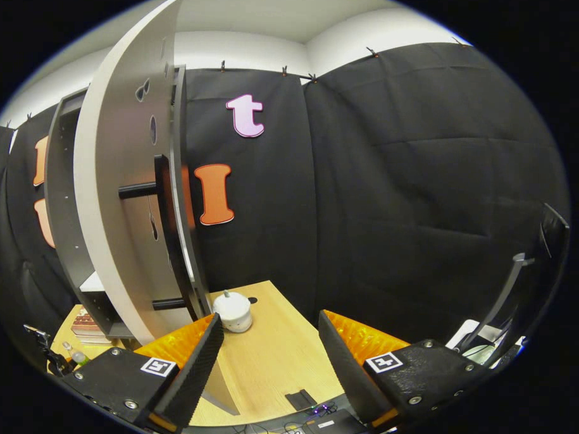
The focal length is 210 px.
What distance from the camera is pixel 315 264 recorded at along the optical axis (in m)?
1.34

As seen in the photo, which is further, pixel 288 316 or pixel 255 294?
pixel 255 294

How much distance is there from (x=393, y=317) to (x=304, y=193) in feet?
3.12

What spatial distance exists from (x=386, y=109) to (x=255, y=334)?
119.8 centimetres

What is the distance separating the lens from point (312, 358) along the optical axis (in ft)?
1.54

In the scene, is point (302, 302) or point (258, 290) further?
point (302, 302)

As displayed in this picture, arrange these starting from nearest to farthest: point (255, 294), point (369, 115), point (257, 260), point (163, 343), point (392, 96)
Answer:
point (163, 343), point (392, 96), point (369, 115), point (255, 294), point (257, 260)

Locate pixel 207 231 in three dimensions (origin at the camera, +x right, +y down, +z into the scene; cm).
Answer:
(-43.9, 8.6, 101.8)

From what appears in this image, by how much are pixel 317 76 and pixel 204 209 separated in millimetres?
1294

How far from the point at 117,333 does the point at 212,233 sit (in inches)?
29.80

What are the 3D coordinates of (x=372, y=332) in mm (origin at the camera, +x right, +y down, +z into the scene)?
(53, 79, 98)

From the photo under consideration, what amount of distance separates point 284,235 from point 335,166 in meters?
0.56

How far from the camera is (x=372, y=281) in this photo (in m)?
0.95

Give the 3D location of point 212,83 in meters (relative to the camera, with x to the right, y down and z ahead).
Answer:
(-0.426, -0.918, 0.894)

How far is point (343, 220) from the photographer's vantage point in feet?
3.72

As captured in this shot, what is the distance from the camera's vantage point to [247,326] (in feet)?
2.09

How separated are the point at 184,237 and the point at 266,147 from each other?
0.84m

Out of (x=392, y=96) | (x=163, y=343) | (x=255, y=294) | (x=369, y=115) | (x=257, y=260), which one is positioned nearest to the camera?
(x=163, y=343)

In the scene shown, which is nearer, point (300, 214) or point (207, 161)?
point (207, 161)

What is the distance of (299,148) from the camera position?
1194 mm

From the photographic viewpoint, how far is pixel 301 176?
47.98 inches

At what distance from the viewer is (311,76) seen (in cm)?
114.7

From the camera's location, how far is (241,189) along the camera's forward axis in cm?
107.2
